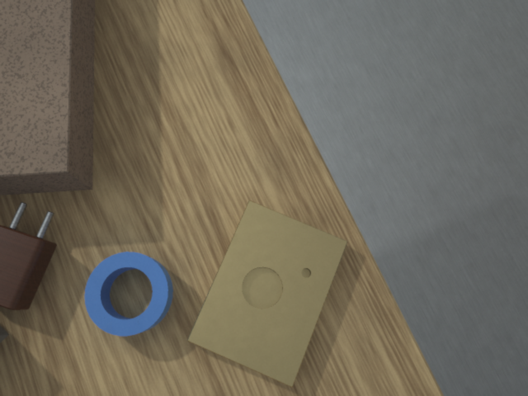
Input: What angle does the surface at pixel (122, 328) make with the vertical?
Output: 90°
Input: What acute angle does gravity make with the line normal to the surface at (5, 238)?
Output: 0°
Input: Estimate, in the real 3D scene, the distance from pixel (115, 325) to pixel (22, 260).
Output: 7 cm
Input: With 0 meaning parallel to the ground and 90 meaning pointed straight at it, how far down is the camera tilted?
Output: 77°
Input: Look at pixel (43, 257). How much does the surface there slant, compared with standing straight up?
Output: 1°
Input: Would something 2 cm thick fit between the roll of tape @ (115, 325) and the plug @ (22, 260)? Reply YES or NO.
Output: YES
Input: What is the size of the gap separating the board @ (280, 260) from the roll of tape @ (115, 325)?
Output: 2 cm
